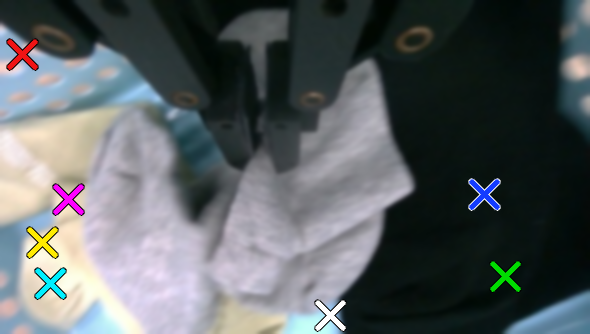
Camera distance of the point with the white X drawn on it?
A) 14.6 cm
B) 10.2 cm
A)
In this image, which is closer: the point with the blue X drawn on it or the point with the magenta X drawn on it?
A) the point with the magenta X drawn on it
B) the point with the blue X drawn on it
B)
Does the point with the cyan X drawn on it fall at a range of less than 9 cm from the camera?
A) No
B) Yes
A)
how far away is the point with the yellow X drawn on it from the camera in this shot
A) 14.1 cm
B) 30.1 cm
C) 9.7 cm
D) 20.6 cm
A)
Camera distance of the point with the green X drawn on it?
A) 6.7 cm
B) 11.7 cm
B)
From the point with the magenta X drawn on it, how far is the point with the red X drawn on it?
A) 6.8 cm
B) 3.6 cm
A)
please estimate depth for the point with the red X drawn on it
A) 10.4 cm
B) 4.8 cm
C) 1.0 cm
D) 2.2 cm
A)
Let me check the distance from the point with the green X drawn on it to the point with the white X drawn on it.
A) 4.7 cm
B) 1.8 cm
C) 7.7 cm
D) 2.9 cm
C)
